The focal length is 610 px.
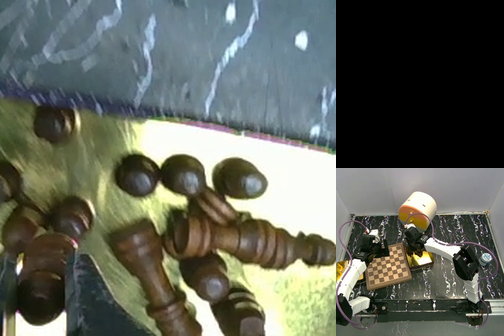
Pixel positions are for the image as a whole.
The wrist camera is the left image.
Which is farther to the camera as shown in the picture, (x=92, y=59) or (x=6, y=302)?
(x=92, y=59)

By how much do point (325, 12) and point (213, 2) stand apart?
3.9 centimetres

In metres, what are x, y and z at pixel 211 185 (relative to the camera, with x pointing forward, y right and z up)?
(0.219, 0.014, -0.006)

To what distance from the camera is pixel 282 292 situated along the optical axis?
0.757ft

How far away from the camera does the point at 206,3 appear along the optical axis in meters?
0.22

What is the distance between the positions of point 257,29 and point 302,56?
19mm

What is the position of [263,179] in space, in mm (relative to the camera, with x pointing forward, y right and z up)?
(197, 29, -4)

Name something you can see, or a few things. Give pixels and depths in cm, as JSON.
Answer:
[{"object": "pawn", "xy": [46, 295], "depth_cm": 12.8}]

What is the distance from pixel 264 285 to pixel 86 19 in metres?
0.12

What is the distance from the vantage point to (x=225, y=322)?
20.2cm

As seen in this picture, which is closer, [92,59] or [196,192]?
[196,192]

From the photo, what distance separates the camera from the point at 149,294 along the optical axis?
0.698 feet

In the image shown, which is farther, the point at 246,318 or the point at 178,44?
the point at 178,44

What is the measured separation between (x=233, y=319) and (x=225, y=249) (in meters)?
0.02

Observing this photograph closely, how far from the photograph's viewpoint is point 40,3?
0.22 m

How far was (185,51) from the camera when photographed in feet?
0.73

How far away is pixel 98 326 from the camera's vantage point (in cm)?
9.5

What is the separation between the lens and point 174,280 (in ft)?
0.73
